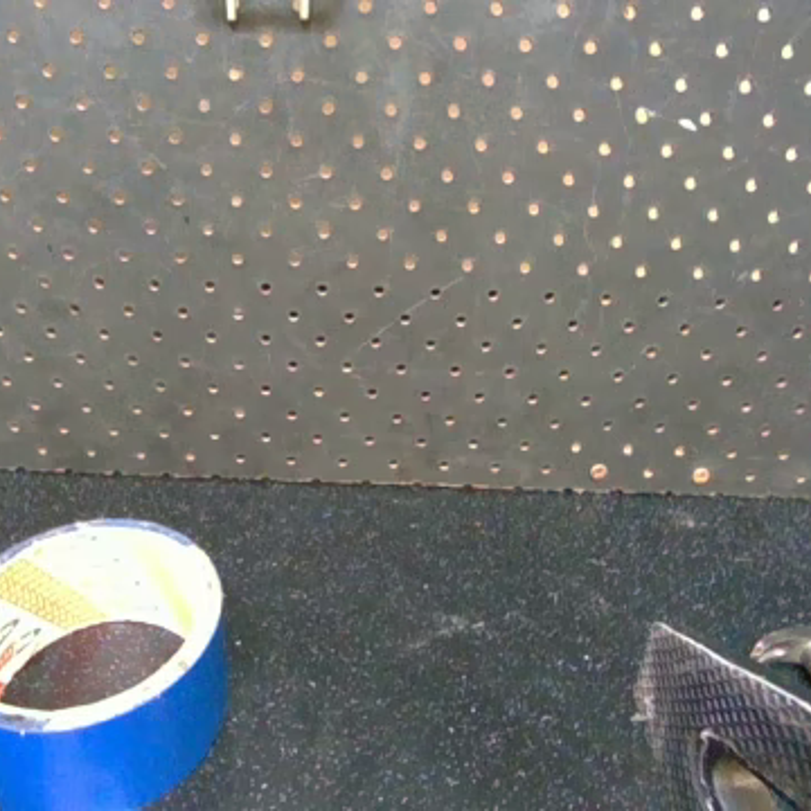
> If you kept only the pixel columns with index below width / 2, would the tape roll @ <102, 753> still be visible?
yes
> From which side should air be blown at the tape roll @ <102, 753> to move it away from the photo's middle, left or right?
right
